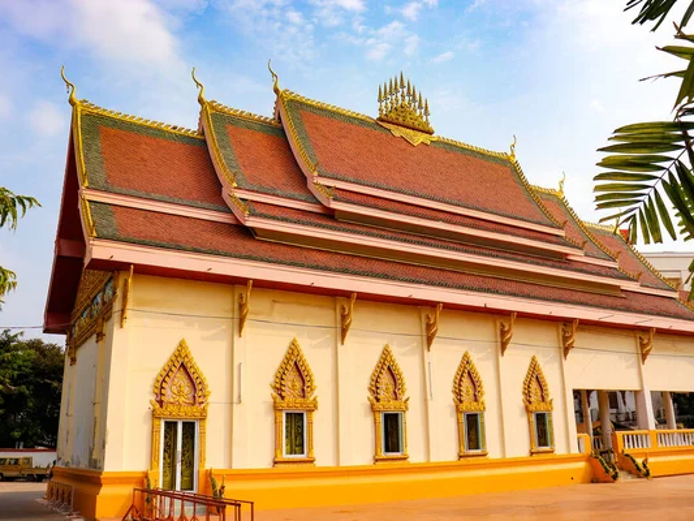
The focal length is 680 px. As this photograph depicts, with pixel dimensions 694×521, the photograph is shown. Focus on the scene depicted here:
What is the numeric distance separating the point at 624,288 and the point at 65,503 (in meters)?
14.8

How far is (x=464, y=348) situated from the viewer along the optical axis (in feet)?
47.9

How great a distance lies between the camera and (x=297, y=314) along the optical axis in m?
12.7

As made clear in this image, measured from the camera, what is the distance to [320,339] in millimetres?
12819

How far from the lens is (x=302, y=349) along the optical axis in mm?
12552

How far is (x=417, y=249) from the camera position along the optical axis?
14747 mm

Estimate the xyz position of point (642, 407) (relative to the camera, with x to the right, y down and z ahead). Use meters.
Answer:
(7.60, 3.77, 17.63)

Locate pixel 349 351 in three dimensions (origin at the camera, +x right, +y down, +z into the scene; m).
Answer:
(0.05, 1.72, 13.05)

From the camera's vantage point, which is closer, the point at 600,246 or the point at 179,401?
the point at 179,401

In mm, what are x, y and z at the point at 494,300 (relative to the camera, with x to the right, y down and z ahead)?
(3116, 841, 14517)

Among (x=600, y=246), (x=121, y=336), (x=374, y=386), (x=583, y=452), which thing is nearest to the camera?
(x=121, y=336)

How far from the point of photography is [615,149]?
2.79 m

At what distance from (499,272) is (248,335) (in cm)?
689

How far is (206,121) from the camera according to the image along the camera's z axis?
14.9 m

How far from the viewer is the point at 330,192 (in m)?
14.4

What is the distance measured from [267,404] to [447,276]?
5091 mm

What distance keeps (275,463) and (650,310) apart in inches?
448

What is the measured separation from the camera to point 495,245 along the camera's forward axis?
1692 cm

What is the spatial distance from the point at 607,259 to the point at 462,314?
6.53 meters

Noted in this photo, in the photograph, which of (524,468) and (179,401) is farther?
(524,468)

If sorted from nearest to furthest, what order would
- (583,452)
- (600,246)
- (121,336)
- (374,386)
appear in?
1. (121,336)
2. (374,386)
3. (583,452)
4. (600,246)

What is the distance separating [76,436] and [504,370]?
9125mm

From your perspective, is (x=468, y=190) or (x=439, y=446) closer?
(x=439, y=446)
